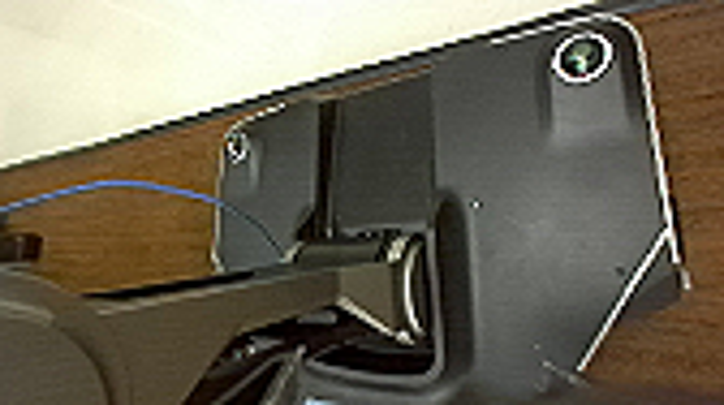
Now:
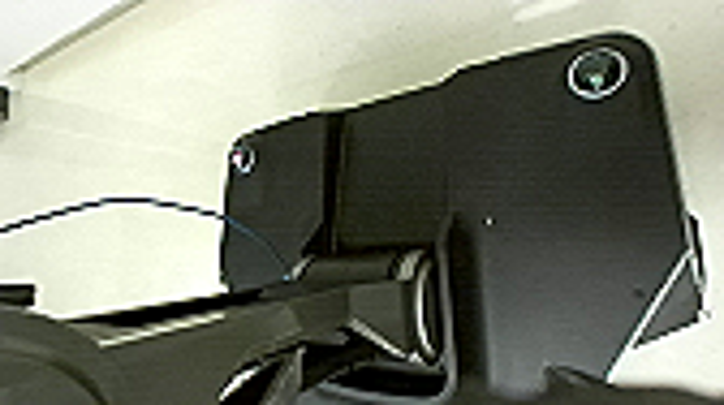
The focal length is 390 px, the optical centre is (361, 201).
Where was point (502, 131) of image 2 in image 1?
[489, 115]
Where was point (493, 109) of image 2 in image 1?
[480, 94]
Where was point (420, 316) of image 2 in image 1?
[407, 296]
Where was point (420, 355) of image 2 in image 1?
[407, 333]
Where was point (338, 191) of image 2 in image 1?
[331, 178]
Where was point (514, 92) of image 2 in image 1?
[501, 77]
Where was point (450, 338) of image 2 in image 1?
[437, 317]
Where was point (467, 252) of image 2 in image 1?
[455, 234]
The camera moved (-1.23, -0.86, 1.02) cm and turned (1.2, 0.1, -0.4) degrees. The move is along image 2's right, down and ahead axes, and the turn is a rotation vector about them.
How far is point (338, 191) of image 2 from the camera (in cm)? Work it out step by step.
In image 1: (331, 178)
Lens distortion: small
Corrected for the turn = (331, 178) rotated by (-1.2, -0.1, 0.4) degrees = (330, 186)
Parallax in x = 330 - 338 = -8 px, too small to triangulate
Depth ≈ 60.6 cm
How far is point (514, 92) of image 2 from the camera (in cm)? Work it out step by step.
In image 1: (501, 77)
Lens distortion: small
Corrected for the turn = (501, 77) rotated by (-1.2, -0.1, 0.4) degrees = (500, 87)
Parallax in x = 500 - 514 = -14 px
Pixels from centre = 500 - 361 = 139 px
Depth = (focal length * move right - pixels from centre * move ahead) / parallax = (390 * (-1.23) - 139 * 1.02) / (-14) = (-479.7 - 141.78) / (-14) = -621.48 / (-14) = 44.4 cm
